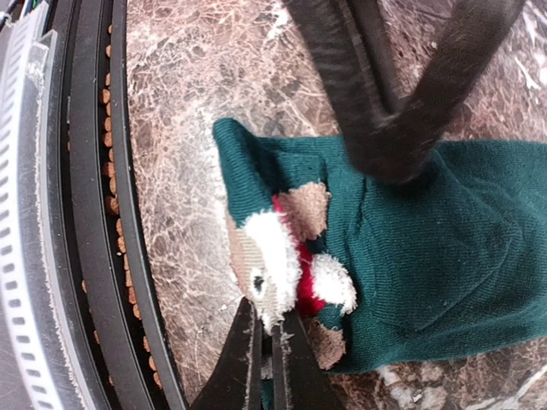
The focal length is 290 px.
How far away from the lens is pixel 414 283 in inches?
3.03

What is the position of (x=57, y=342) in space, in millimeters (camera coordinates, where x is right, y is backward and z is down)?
(-107, -114, 70)

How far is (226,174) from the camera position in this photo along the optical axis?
8.3 cm

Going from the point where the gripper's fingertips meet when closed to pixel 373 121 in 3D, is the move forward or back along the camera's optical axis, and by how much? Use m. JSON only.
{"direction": "back", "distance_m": 0.022}

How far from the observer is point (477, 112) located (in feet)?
0.292

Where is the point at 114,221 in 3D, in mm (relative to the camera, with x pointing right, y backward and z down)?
(-68, -120, 7)

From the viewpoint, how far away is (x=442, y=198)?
0.080 m

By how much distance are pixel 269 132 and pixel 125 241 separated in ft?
0.242

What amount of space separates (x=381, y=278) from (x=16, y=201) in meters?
0.186

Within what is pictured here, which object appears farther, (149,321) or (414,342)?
(149,321)

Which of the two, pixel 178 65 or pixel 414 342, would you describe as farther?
pixel 178 65

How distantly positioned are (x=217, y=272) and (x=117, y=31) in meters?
0.139

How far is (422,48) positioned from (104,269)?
0.538ft

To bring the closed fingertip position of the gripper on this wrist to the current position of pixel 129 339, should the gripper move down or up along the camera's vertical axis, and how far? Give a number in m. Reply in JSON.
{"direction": "down", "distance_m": 0.028}

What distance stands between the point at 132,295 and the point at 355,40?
0.407 ft

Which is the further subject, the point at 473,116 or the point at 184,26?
the point at 184,26

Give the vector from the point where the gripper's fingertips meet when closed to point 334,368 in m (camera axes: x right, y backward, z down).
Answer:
(0.022, -0.005, 0.024)

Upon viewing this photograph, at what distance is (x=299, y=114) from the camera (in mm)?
103

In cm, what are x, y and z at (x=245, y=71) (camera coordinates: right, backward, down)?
(-0.8, -10.9, -5.4)

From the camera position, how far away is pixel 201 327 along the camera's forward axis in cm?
10.3

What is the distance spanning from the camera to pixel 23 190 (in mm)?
127

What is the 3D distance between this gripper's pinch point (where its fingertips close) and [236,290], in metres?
0.024

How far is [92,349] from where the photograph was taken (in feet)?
0.380

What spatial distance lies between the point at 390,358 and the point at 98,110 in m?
0.163

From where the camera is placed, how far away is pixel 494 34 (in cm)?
3.3
